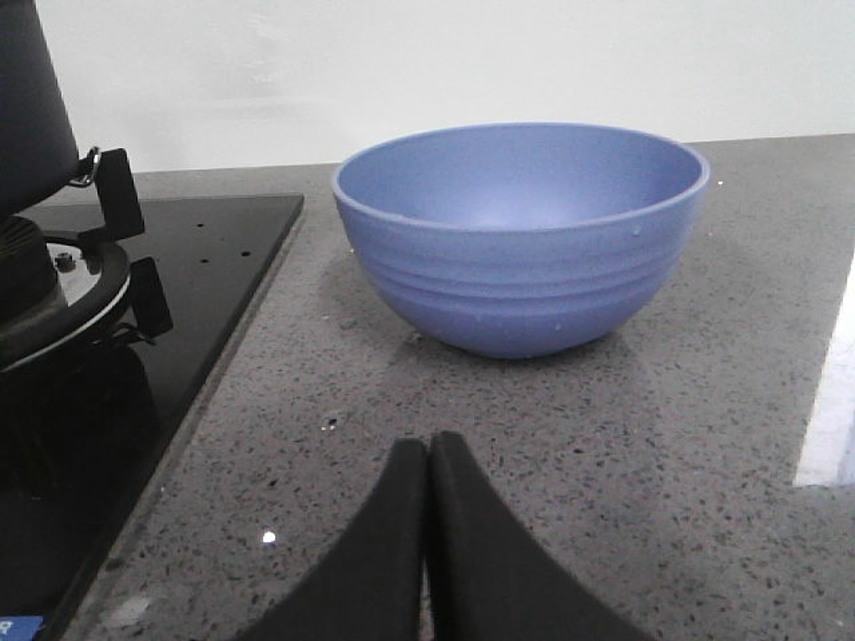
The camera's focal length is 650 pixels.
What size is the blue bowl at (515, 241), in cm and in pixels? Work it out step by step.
Actual size ~ 12.1 cm
Edges: (350, 240), (686, 240)
Apparent size = 686 - 350 = 336 px
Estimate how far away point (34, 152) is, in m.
0.279
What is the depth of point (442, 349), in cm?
28.5
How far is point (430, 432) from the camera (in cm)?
23.5
